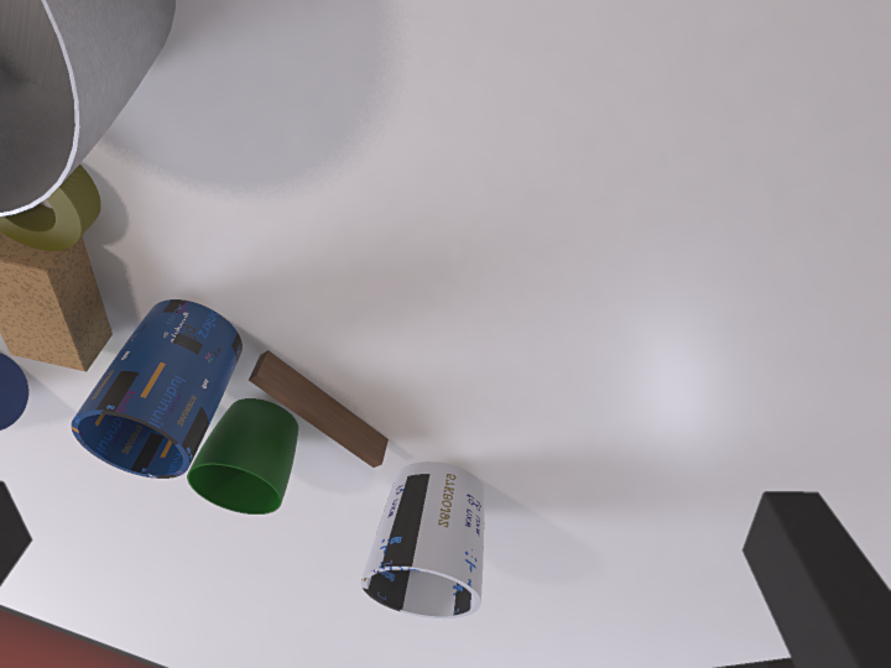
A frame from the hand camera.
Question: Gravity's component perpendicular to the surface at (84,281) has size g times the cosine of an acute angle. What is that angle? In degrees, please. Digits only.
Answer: 90

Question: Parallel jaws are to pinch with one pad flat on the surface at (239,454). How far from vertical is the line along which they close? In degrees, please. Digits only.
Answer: 88

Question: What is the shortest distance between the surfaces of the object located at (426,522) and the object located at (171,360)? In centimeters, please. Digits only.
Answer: 13.2

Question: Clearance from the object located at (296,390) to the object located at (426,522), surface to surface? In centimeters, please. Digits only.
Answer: 2.8

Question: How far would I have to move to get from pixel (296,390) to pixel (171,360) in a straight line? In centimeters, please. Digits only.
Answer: 7.9

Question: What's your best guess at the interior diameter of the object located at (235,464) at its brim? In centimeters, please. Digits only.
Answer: 5.8

